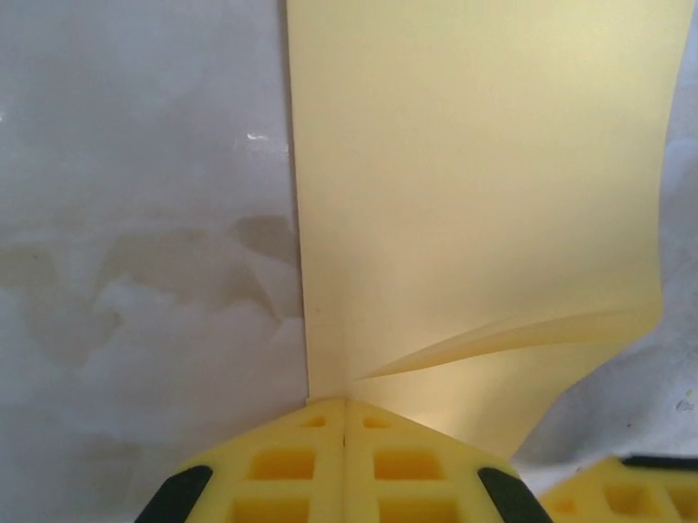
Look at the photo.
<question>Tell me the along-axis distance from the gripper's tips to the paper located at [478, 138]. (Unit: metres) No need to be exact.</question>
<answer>Roughly 0.02 metres</answer>
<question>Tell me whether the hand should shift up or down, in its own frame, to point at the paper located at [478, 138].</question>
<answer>Up</answer>
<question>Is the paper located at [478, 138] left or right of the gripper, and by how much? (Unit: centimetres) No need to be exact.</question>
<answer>3 centimetres to the right</answer>
